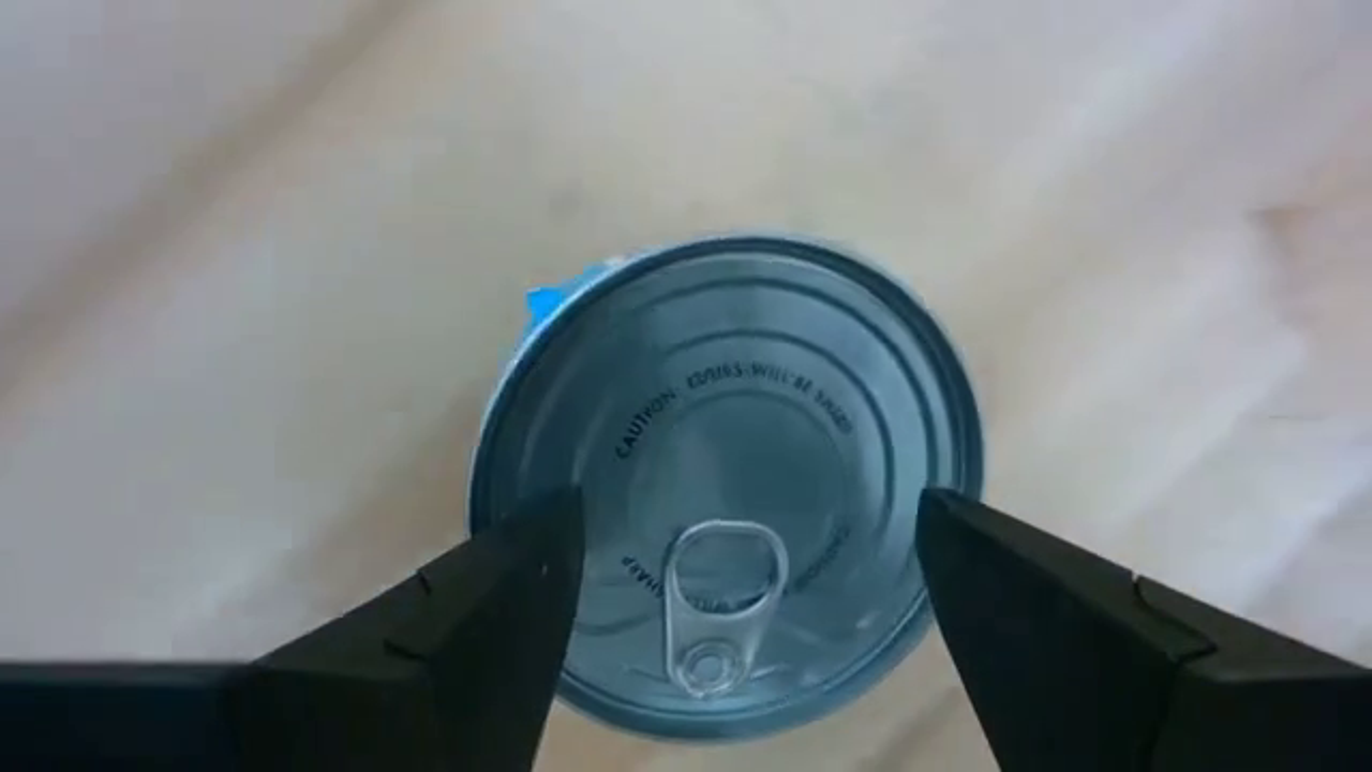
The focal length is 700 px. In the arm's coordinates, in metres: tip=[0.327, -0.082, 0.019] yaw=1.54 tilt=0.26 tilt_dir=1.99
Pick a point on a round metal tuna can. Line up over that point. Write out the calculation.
Round metal tuna can: at (736, 389)
Going straight down, the gripper lands at: (756, 514)
Error right in the picture ~ -0.004 m
Error up in the picture ~ 0.021 m
Picture right, in the arm's axes = (cos(yaw), sin(yaw)) = (cos(1.54), sin(1.54)) = (0.031, 1.000)
Picture up, in the arm's axes = (-sin(yaw), cos(yaw)) = (-1.000, 0.031)
Move = error right * picture right + error up * picture up = -0.004 * (0.031, 1.000) + 0.021 * (-1.000, 0.031) = (-0.021, -0.003) m
Goal = tip + move = (0.327, -0.082) + (-0.021, -0.003) = (0.306, -0.085) m
Distance to move = sqrt((-0.021)**2 + (-0.003)**2) = 0.021 m
Lined up already (within 0.02 m)? 0.021 >= 0.02, so no
